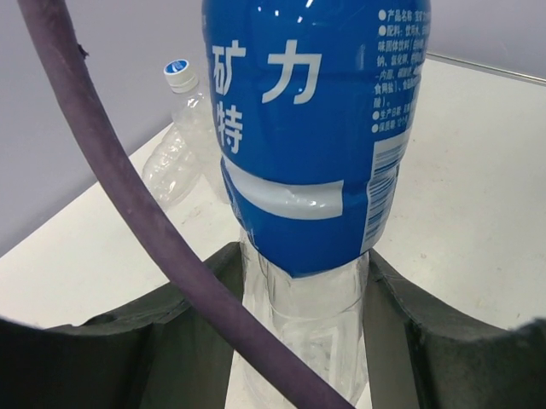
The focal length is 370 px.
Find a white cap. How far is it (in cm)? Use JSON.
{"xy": [179, 72], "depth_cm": 39.5}
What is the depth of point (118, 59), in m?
0.580
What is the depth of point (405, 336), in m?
0.068
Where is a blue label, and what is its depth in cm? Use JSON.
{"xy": [315, 60], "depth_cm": 7.2}
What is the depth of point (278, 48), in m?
0.071
